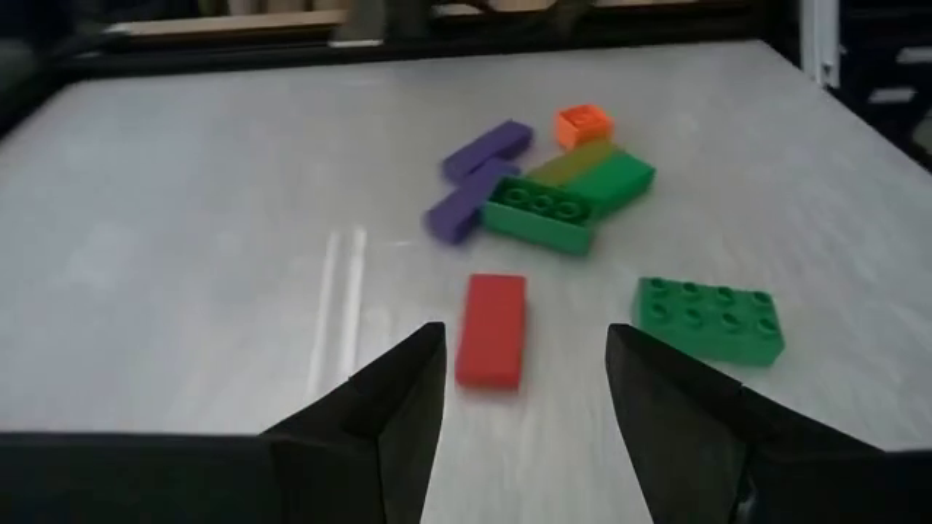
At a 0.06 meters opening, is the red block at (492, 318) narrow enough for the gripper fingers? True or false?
true
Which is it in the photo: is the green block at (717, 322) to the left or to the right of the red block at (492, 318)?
right
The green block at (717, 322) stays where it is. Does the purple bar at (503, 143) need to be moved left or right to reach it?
right
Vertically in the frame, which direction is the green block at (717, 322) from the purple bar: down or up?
down
